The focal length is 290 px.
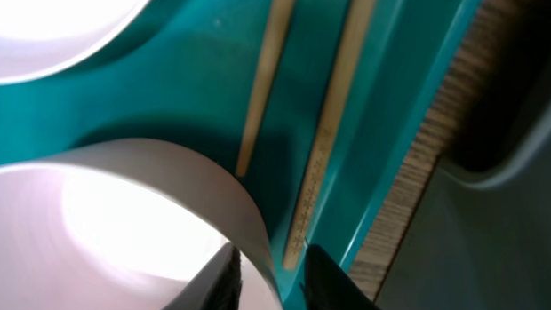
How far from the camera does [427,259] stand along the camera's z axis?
113 millimetres

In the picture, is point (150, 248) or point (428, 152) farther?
point (150, 248)

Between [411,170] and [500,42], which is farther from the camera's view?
[411,170]

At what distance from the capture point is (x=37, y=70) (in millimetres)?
92

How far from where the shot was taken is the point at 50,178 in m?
0.116

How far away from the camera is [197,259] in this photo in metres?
0.138

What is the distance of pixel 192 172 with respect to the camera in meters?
0.101

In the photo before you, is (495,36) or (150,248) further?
(150,248)

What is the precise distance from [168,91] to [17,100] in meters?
0.064

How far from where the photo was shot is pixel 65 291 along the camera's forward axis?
126mm

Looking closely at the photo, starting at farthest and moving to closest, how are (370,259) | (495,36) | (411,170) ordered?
(370,259) → (411,170) → (495,36)

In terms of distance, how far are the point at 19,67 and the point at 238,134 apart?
3.02 inches

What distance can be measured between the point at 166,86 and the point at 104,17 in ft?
0.099

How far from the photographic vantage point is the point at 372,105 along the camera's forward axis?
10.4 cm

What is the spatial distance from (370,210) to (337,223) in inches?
0.62

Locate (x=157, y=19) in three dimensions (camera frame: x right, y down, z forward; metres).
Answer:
(-0.041, -0.047, 0.098)

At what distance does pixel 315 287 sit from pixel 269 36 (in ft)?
0.261

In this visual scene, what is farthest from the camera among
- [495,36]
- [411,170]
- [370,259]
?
[370,259]

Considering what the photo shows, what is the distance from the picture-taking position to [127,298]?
139 mm

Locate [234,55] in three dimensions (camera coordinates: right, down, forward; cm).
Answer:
(-1.5, -3.5, 10.2)

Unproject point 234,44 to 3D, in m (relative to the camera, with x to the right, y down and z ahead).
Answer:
(-0.014, -0.039, 0.101)

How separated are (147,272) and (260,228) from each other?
7.0cm

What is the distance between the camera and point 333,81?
103 mm
